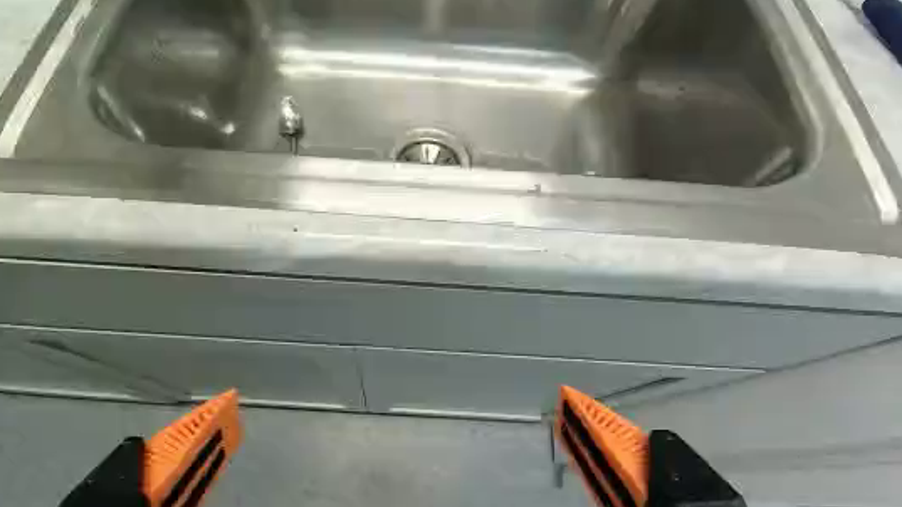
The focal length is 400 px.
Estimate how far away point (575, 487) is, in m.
1.003
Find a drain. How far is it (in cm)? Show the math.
Pixel: (425, 145)
Edge pixels: (397, 144), (466, 148)
Size in the image = sqrt((466 - 397)^2 + (148 - 144)^2) = 69 px
Physical size ≈ 9.4 cm
Distance from the camera = focal length * physical size / size in the image = 400 * 9.4 / 69 = 54.5 cm
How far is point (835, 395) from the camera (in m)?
0.403
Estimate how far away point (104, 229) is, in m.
0.241
